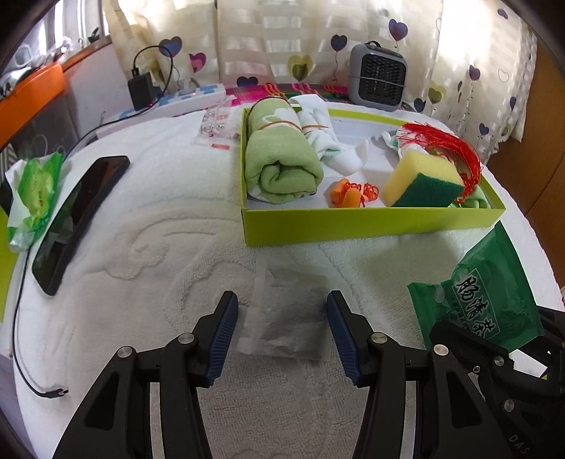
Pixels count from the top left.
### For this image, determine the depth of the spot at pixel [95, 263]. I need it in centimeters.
12.6

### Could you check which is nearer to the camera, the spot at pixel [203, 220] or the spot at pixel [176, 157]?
spot at pixel [203, 220]

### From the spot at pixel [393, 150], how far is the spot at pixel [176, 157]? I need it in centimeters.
24.3

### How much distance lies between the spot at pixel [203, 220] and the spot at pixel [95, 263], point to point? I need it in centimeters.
10.2

